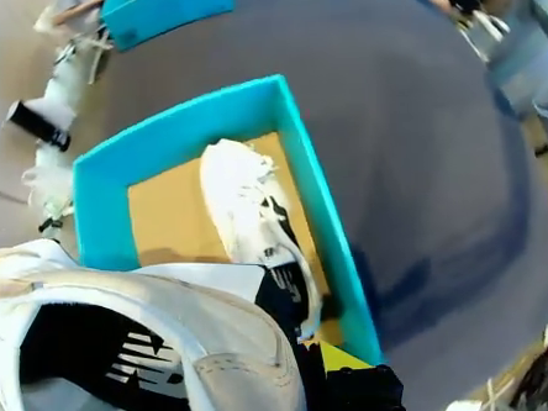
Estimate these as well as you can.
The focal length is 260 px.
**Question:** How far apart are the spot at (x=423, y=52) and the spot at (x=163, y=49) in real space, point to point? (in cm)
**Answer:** 61.2 centimetres.

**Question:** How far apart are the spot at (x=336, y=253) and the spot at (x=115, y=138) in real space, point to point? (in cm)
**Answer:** 30.5 centimetres.

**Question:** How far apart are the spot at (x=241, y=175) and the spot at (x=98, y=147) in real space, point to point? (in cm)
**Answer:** 20.0 centimetres.

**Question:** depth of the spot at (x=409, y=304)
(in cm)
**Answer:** 35.9 centimetres.

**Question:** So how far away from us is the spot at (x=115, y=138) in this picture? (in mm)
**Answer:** 283 millimetres.

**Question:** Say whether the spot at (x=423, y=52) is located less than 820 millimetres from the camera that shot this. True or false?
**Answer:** True.

